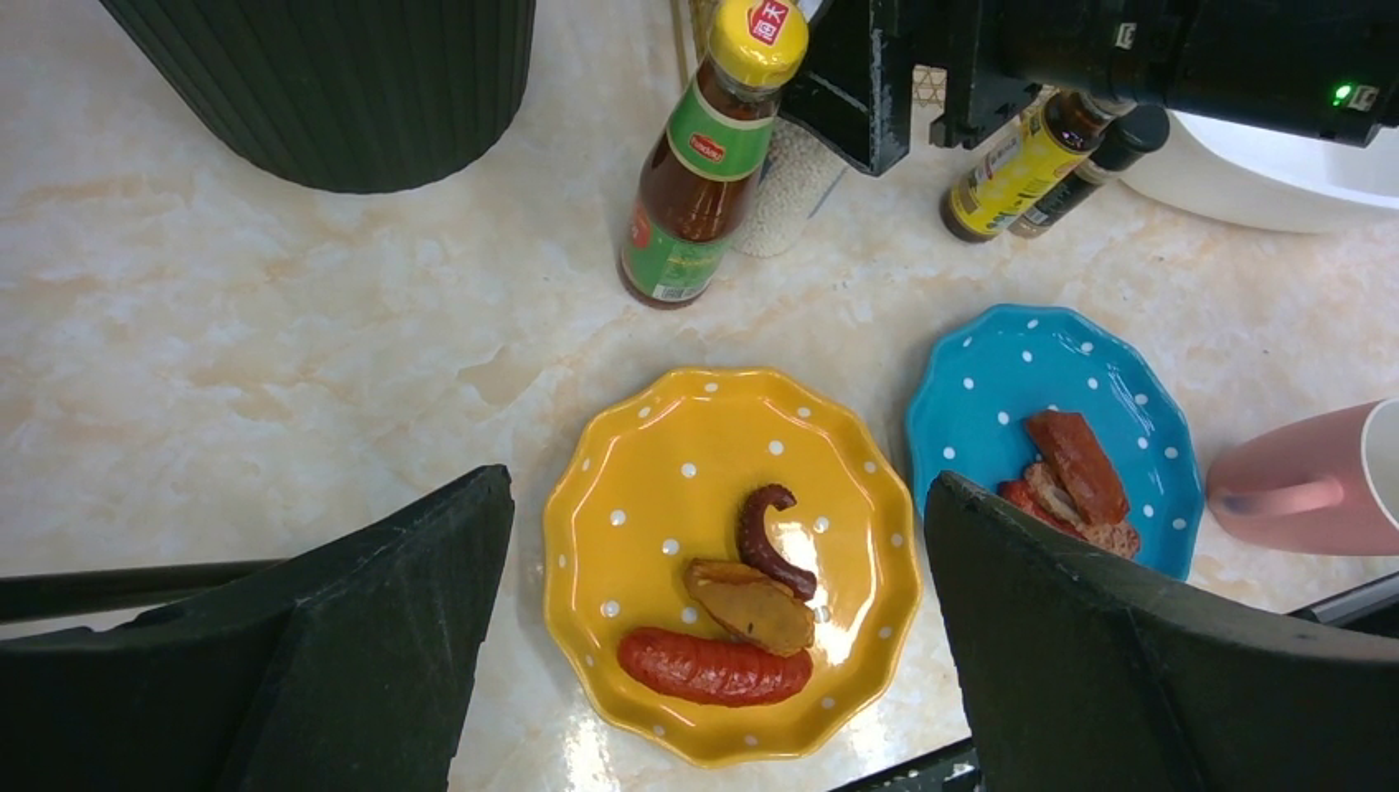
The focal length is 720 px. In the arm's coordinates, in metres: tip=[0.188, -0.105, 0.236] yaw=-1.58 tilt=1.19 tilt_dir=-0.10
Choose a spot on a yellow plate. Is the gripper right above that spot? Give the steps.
Yellow plate: at (721, 433)
Spot straight below the gripper: (611, 567)
Offset right in the picture ~ 0.055 m
Offset up in the picture ~ 0.073 m
Picture right, in the arm's axes = (cos(yaw), sin(yaw)) = (cos(-1.58), sin(-1.58)) = (-0.009, -1.000)
Picture up, in the arm's axes = (-sin(yaw), cos(yaw)) = (1.000, -0.009)
Move = offset right * picture right + offset up * picture up = 0.055 * (-0.009, -1.000) + 0.073 * (1.000, -0.009) = (0.073, -0.056) m
Goal = tip + move = (0.188, -0.105) + (0.073, -0.056) = (0.261, -0.161) m
Length of the move = sqrt(0.073**2 + (-0.056)**2) = 0.092 m
Lined up (within 0.02 m)? 0.092 >= 0.02, so no
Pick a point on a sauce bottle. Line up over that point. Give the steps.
Sauce bottle: at (706, 157)
Spot straight below the gripper: (611, 567)
Offset right in the picture ~ 0.018 m
Offset up in the picture ~ 0.147 m
Picture right, in the arm's axes = (cos(yaw), sin(yaw)) = (cos(-1.58), sin(-1.58)) = (-0.009, -1.000)
Picture up, in the arm's axes = (-sin(yaw), cos(yaw)) = (1.000, -0.009)
Move = offset right * picture right + offset up * picture up = 0.018 * (-0.009, -1.000) + 0.147 * (1.000, -0.009) = (0.147, -0.019) m
Goal = tip + move = (0.188, -0.105) + (0.147, -0.019) = (0.335, -0.124) m
Length of the move = sqrt(0.147**2 + (-0.019)**2) = 0.148 m
Lined up before moving (within 0.02 m)? 0.148 >= 0.02, so no
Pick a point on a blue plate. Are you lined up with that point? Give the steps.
Blue plate: at (1031, 358)
Spot straight below the gripper: (611, 567)
Offset right in the picture ~ 0.256 m
Offset up in the picture ~ 0.132 m
Picture right, in the arm's axes = (cos(yaw), sin(yaw)) = (cos(-1.58), sin(-1.58)) = (-0.009, -1.000)
Picture up, in the arm's axes = (-sin(yaw), cos(yaw)) = (1.000, -0.009)
Move = offset right * picture right + offset up * picture up = 0.256 * (-0.009, -1.000) + 0.132 * (1.000, -0.009) = (0.130, -0.257) m
Goal = tip + move = (0.188, -0.105) + (0.130, -0.257) = (0.318, -0.362) m
Length of the move = sqrt(0.130**2 + (-0.257)**2) = 0.288 m
Lined up (within 0.02 m)? 0.288 >= 0.02, so no
